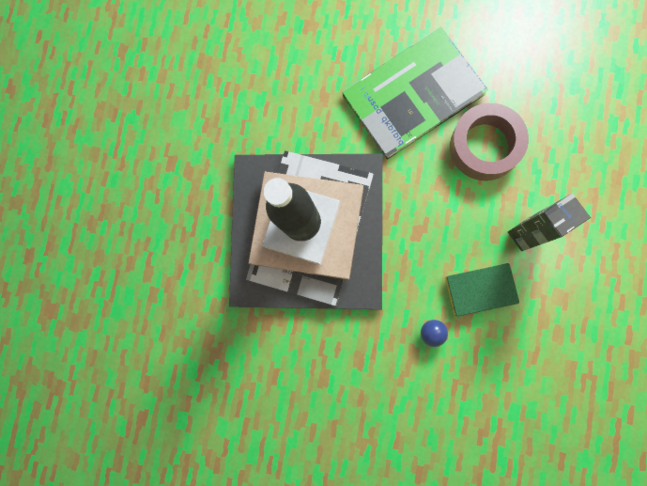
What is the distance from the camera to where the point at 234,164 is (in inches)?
36.96

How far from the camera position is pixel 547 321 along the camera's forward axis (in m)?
0.890

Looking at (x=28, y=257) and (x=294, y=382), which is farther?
(x=28, y=257)

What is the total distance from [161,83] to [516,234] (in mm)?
659

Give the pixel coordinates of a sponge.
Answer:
(482, 290)

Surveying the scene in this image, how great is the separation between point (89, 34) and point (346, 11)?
1.539 ft

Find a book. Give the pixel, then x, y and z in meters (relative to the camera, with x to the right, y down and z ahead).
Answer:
[414, 92], at (0.152, -0.250, 0.927)

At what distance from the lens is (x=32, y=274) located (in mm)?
968

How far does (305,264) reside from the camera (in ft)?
2.855

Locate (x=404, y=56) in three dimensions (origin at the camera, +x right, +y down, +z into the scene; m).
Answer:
(0.136, -0.312, 0.936)

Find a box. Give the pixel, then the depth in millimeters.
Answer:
(549, 223), 722 millimeters

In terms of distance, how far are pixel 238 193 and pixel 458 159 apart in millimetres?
365

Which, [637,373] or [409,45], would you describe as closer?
[637,373]

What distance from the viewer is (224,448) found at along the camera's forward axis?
90.8cm

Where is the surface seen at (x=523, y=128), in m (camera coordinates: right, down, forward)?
(0.315, -0.180, 0.878)

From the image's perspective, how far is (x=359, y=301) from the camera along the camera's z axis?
35.28 inches

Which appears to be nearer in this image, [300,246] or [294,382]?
[300,246]

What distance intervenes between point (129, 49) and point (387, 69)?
0.466m

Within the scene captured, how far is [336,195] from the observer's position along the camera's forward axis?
0.878 metres

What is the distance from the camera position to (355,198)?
875 mm
